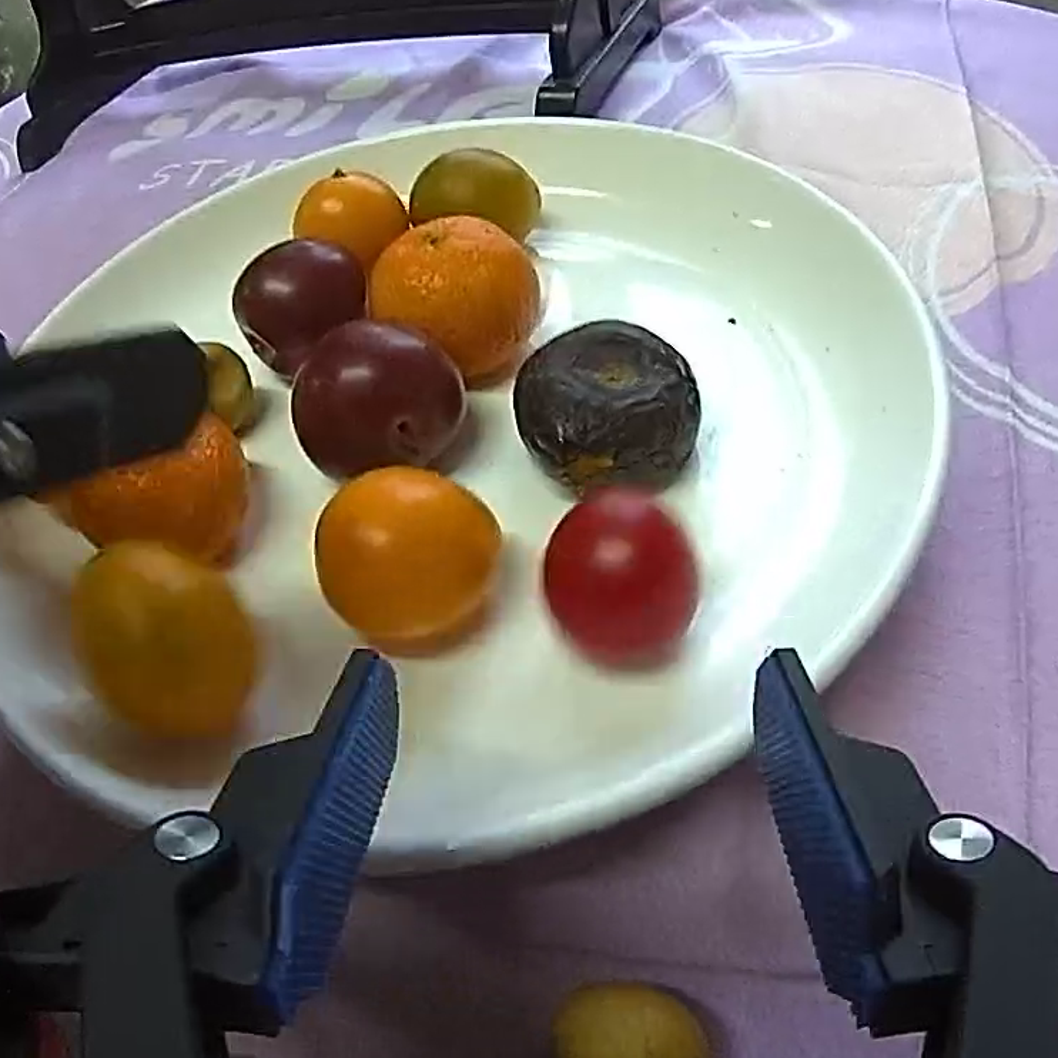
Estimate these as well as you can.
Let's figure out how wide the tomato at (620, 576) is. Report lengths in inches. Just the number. 1.2
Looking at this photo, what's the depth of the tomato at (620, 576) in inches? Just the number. 6.3
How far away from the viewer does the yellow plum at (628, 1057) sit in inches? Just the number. 4.3
